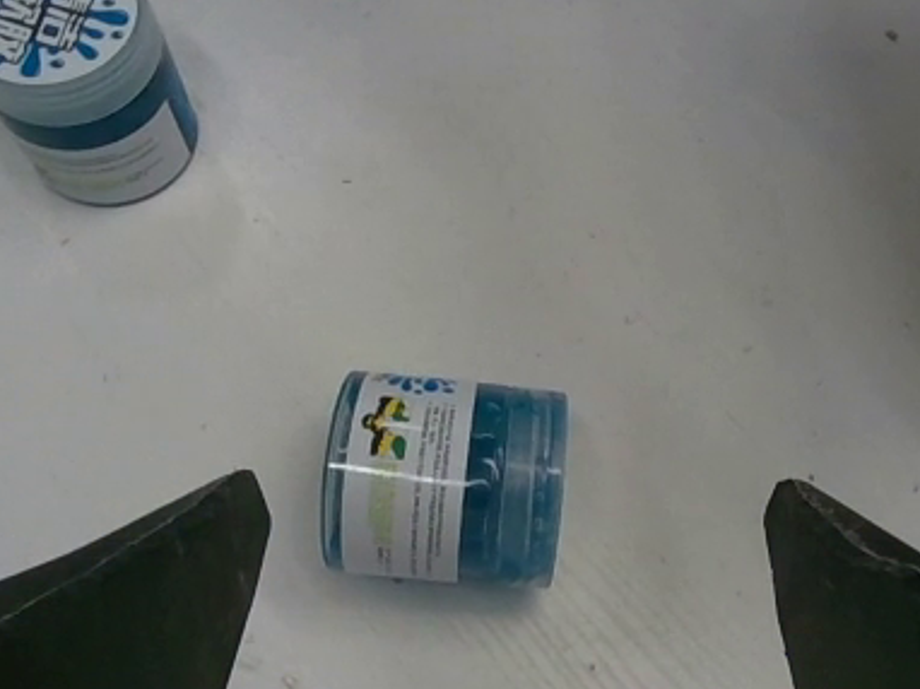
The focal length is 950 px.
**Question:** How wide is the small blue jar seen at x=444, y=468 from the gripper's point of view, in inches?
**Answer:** About 2.7 inches

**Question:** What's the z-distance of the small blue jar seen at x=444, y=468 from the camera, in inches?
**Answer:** About 10.8 inches

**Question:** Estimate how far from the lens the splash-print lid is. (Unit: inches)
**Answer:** About 12.2 inches

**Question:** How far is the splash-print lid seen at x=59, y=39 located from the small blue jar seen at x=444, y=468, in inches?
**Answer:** About 7.7 inches

